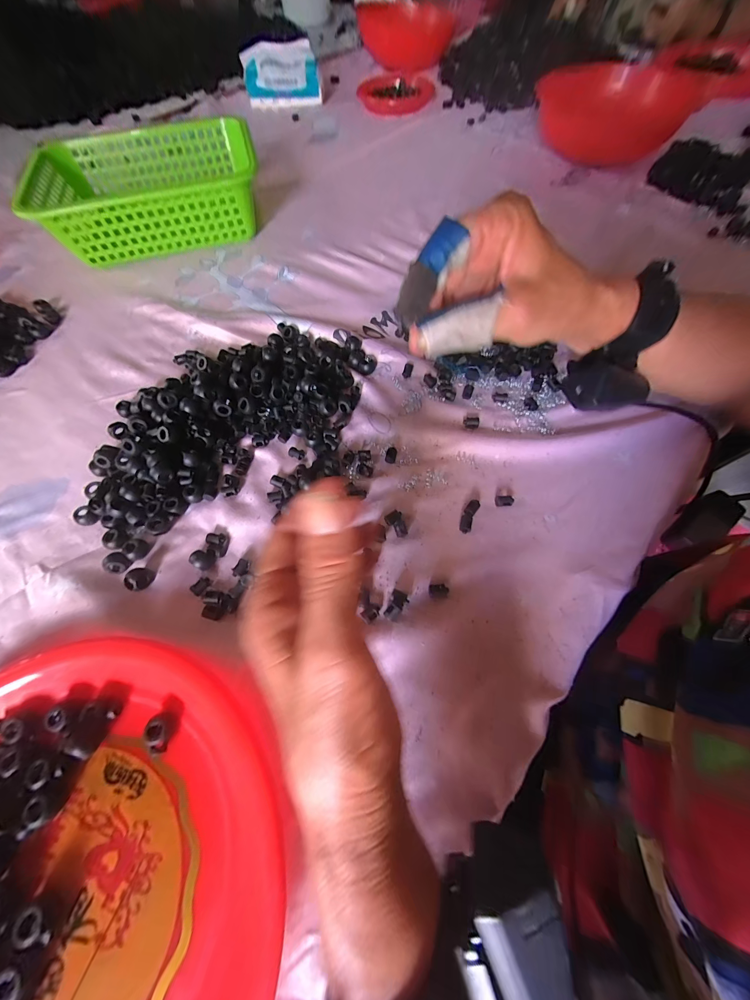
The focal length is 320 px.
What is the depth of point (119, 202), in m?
0.433
